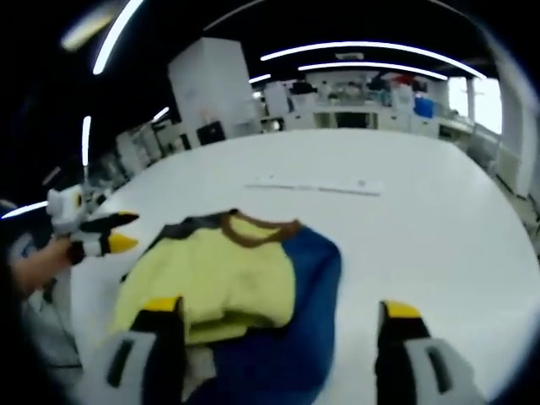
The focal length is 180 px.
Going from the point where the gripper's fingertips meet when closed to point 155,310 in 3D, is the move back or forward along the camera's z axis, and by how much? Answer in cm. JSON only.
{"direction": "back", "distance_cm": 5.4}

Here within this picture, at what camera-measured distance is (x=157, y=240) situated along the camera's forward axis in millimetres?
298

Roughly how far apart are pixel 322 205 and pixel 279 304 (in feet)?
0.630

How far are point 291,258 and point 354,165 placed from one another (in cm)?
31.1

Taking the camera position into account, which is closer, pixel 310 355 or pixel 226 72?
pixel 310 355

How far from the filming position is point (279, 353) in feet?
0.385

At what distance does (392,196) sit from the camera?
0.269 metres

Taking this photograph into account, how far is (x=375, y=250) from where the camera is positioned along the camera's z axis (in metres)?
0.193

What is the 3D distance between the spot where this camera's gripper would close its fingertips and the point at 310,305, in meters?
0.038

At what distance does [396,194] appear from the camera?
26.9 centimetres

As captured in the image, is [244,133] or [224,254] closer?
[224,254]

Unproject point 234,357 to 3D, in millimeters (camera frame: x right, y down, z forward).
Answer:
(-38, 123, 119)

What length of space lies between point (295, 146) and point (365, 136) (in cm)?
30.5

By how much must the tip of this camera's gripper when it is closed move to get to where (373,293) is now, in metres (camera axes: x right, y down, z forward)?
(0.088, 0.021, 0.024)

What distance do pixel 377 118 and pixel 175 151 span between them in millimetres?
5301

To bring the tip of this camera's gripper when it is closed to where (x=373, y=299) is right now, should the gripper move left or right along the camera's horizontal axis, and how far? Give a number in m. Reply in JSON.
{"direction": "right", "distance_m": 0.085}

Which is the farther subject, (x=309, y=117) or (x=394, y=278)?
(x=309, y=117)

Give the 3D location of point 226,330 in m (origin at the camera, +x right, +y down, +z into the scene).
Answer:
(-0.047, 0.103, 0.136)

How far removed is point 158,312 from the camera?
73 mm

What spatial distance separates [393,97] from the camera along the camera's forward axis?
1.422 m

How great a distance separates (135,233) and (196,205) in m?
0.204

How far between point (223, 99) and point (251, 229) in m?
2.740

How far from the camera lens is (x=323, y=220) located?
25.8cm

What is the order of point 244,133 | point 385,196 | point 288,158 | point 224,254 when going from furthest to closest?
1. point 244,133
2. point 288,158
3. point 385,196
4. point 224,254

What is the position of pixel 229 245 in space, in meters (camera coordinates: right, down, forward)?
(-0.069, 0.038, 0.248)

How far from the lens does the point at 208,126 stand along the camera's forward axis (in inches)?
87.09

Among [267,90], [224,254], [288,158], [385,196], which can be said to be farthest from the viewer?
[267,90]
